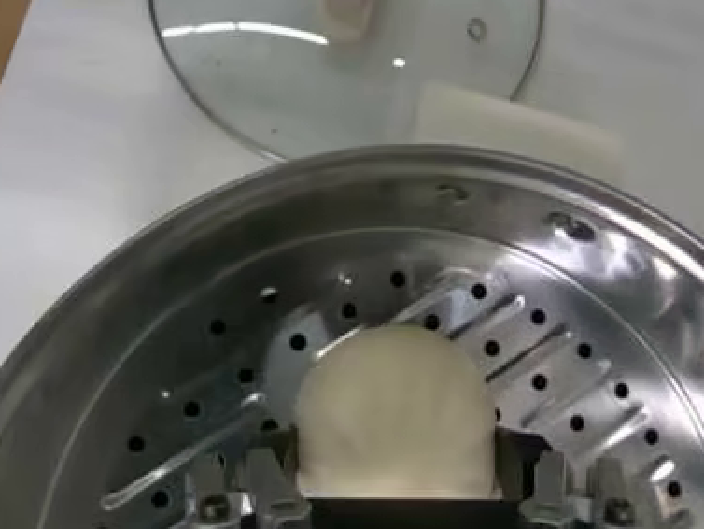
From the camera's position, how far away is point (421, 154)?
196 mm

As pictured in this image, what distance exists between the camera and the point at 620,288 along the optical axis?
23.4 cm

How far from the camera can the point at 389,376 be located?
0.738 feet

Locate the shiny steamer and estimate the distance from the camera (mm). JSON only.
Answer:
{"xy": [697, 326], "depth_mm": 211}

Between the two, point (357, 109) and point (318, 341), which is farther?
point (357, 109)

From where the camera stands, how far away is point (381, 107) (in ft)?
1.420

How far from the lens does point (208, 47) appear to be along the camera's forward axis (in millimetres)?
435

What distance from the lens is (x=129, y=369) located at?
24.1 centimetres

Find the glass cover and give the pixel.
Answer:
(269, 60)

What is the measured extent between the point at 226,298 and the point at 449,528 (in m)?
0.137

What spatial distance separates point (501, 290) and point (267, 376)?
0.104 m

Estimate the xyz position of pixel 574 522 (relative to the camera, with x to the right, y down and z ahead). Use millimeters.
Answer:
(56, 65, 149)

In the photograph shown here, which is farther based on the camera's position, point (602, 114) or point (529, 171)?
point (602, 114)

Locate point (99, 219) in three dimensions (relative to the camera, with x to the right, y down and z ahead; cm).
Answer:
(-16.6, -2.9, 40.7)

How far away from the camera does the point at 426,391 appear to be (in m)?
0.222

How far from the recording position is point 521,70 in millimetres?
446

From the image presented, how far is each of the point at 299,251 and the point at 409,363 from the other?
67 millimetres

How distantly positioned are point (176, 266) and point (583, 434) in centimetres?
17.5

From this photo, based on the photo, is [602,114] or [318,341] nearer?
[318,341]
